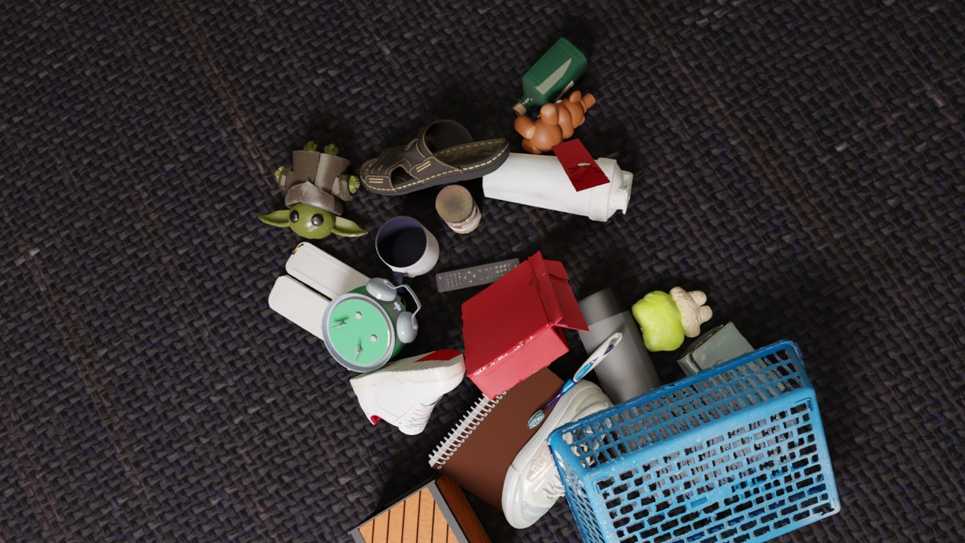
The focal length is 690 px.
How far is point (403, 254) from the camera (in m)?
1.027
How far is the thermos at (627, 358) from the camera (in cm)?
101.4
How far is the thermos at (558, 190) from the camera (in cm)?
105.7
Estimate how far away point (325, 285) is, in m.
1.094
